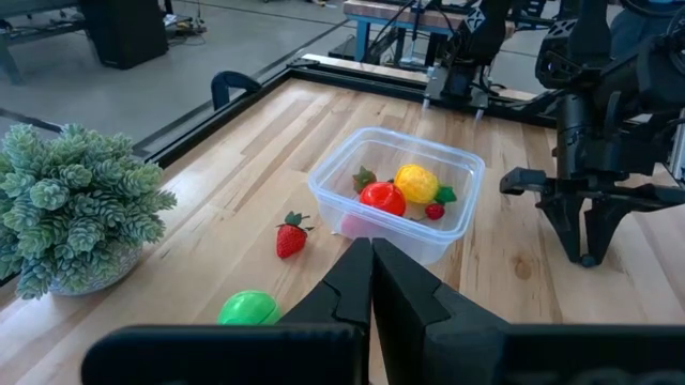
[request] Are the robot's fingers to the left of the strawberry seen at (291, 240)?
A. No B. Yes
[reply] A
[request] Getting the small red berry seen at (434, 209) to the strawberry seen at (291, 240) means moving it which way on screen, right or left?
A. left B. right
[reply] A
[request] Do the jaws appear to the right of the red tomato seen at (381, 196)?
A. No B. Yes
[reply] A
